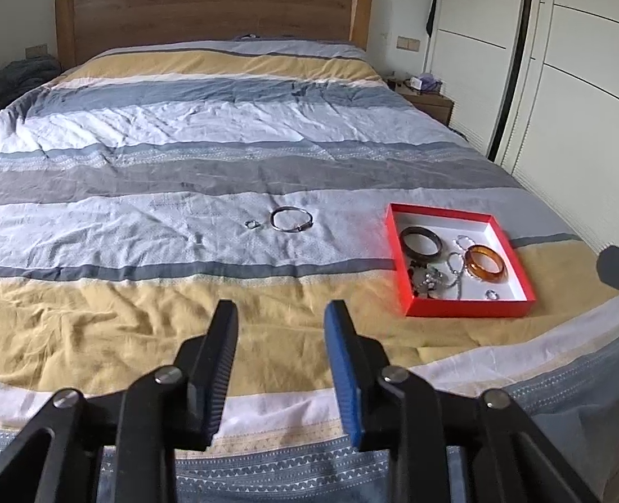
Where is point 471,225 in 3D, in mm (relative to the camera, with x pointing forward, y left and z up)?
(577, -293, 41)

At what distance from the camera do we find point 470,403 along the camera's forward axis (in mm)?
76

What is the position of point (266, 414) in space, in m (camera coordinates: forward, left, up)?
(0.305, 0.038, -0.157)

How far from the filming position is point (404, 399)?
74 millimetres

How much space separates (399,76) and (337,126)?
4.907 ft

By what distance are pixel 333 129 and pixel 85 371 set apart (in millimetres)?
817

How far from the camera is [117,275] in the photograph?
0.41 m

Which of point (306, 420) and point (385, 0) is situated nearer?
point (306, 420)

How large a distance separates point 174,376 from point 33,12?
2.33 meters

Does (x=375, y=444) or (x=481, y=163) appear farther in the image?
(x=481, y=163)

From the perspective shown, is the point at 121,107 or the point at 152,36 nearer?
the point at 121,107

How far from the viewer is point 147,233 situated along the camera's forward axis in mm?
475

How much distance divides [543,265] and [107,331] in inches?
26.50

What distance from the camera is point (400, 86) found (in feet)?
6.20

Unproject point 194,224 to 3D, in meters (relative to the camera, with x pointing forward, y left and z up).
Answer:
(0.512, 0.176, 0.040)

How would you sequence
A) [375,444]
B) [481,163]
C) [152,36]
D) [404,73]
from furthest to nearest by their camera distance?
[404,73], [152,36], [481,163], [375,444]

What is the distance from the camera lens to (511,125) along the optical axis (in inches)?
57.00

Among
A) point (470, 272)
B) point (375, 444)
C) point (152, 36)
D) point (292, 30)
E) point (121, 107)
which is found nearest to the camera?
point (375, 444)

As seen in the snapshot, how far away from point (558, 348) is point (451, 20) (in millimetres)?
2070

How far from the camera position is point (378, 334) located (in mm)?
399

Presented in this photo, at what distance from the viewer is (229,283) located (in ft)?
1.42

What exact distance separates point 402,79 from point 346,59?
0.73 metres

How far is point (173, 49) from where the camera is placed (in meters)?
1.32
